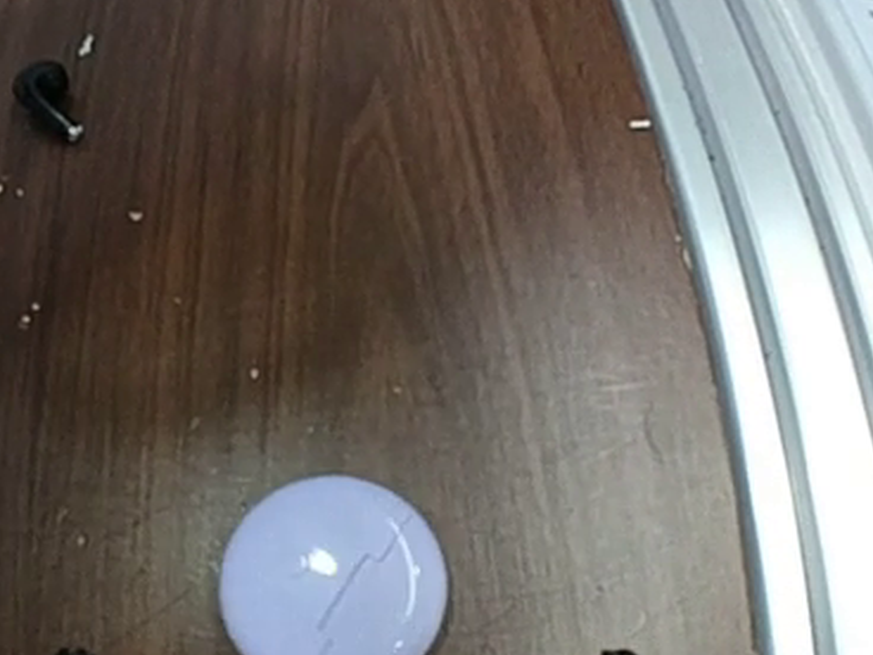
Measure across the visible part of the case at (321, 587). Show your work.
True size ≈ 4.9 cm
Edge pixels: (219, 587), (449, 587)
Size in pixels = 449 − 219 = 230 px
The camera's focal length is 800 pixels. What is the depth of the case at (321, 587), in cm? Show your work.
Depth = focal length × true size ÷ size in pixels = 800 × 4.9 ÷ 230 = 17.0 cm
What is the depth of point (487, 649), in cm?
16.6
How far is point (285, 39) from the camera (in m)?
0.25
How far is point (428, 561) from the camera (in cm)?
16.0
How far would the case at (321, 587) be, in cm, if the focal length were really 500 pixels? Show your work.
Depth = focal length × true size ÷ size in pixels = 500 × 4.9 ÷ 230 = 10.7 cm
